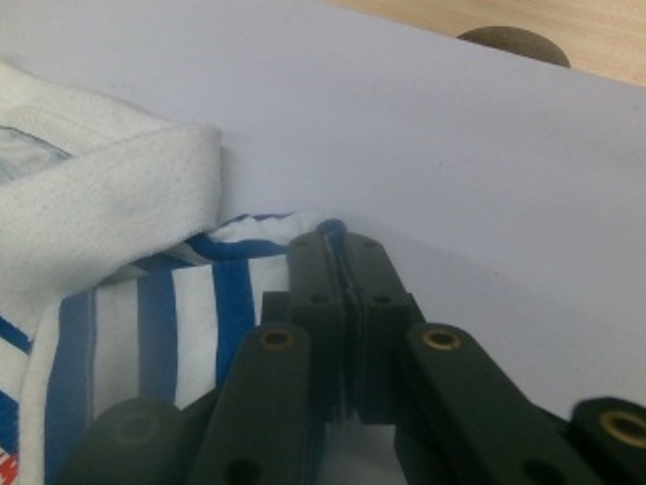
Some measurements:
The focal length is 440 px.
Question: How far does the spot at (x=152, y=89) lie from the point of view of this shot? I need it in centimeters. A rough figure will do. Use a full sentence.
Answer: The spot at (x=152, y=89) has a depth from the camera of 16 cm.

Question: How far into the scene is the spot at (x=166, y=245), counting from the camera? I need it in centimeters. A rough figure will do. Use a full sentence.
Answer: The z-distance from the camera to the spot at (x=166, y=245) is 9 cm.

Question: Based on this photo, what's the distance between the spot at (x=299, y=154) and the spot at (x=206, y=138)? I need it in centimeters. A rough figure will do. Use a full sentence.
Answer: Measured in 3D, the distance from the spot at (x=299, y=154) to the spot at (x=206, y=138) is 3 cm.

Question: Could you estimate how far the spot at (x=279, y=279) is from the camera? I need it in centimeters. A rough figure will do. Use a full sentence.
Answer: In camera coordinates, the spot at (x=279, y=279) has a depth of 10 cm.

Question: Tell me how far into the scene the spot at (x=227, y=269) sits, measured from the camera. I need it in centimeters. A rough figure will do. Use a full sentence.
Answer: The camera is separated from the spot at (x=227, y=269) by 10 cm.

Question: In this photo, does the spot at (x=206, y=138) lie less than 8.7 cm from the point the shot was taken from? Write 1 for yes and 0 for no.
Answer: 0

